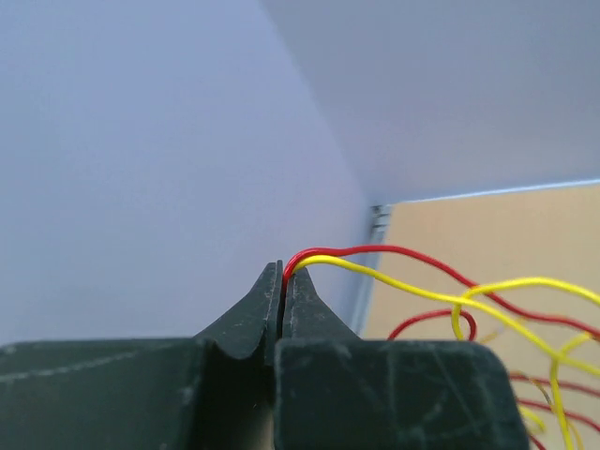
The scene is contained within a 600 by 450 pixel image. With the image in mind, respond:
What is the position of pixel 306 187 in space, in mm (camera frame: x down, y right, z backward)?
(-71, 6, -613)

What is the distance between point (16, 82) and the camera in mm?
280

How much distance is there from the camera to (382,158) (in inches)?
28.25

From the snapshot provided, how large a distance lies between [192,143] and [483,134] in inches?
18.57

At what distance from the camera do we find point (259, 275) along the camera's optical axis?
50.0 cm

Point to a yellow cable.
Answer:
(323,258)

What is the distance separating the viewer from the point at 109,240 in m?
0.333

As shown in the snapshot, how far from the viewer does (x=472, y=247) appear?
63.7 cm

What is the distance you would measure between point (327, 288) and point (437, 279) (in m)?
0.189

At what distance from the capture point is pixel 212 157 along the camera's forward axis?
445mm

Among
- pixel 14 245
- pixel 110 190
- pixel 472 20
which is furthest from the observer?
pixel 472 20

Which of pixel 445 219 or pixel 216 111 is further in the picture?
pixel 445 219

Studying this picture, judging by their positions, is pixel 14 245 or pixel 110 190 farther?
pixel 110 190

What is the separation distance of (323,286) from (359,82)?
1.140 ft

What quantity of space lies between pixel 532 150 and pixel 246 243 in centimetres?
49.4

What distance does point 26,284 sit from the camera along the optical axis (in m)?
0.277

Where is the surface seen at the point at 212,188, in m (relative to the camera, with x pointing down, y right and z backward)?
(-0.050, -0.109, -0.441)

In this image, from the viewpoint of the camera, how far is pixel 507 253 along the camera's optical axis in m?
0.598
